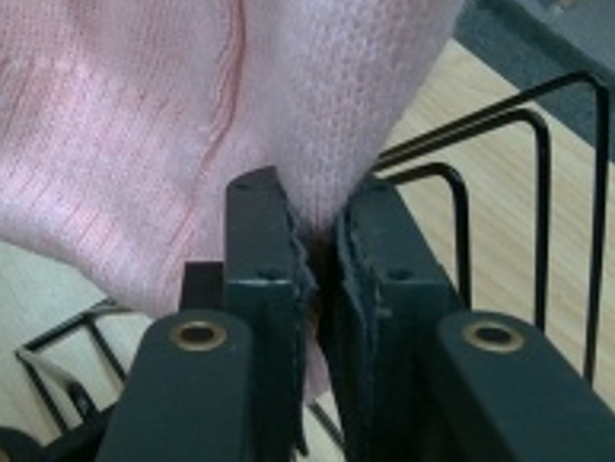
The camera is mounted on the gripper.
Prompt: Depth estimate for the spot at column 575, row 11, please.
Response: 143.2 centimeters from the camera.

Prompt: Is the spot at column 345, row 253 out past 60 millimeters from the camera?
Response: Yes

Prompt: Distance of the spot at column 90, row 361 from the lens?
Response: About 30.6 centimeters.

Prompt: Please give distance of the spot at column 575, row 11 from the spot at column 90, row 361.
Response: They're about 139.1 centimeters apart.

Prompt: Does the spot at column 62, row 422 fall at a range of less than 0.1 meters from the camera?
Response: No

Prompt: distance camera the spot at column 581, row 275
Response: Around 37.2 centimeters.

